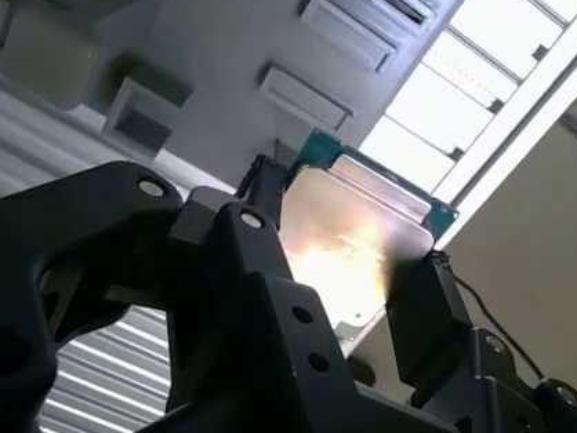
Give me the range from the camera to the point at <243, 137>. 358 millimeters
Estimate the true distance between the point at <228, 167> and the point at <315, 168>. 242 millimeters
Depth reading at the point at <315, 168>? 132 millimeters
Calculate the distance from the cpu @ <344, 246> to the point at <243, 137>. 227 millimeters
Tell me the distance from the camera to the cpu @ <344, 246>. 143 millimeters
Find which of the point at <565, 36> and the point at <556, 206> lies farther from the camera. the point at <556, 206>
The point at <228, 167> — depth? 369 millimeters
